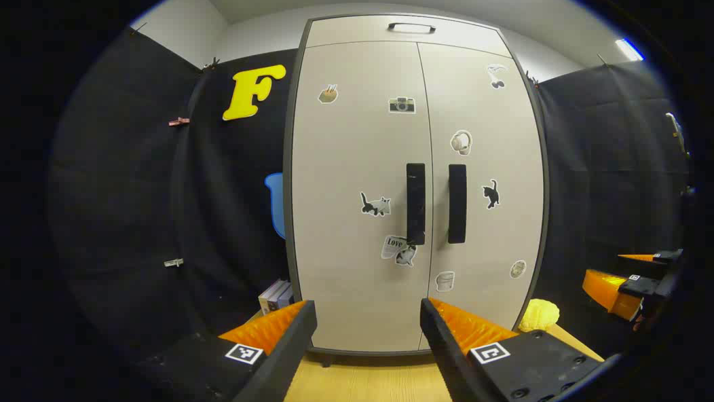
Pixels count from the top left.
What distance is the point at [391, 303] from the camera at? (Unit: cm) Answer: Relative to the camera, the point at [391, 303] sits at a depth of 37.7 cm.
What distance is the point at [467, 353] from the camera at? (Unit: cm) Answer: Relative to the camera, the point at [467, 353] sits at a depth of 6.4 cm.
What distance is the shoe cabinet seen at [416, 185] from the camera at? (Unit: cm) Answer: Relative to the camera, the shoe cabinet seen at [416, 185] sits at a depth of 32.7 cm.
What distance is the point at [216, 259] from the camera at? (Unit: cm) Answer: Relative to the camera, the point at [216, 259] sits at a depth of 80.3 cm.
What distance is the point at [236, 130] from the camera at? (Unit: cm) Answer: Relative to the camera, the point at [236, 130] sits at a depth of 78.7 cm.
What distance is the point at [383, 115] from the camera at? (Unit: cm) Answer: Relative to the camera, the point at [383, 115] sits at a depth of 36.4 cm.
